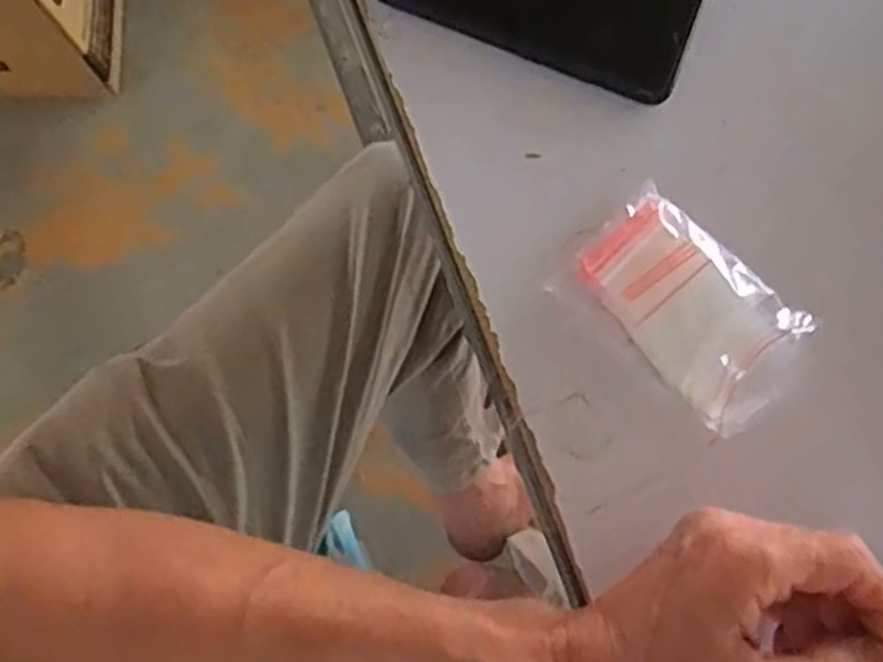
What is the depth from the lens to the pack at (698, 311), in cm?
39.8
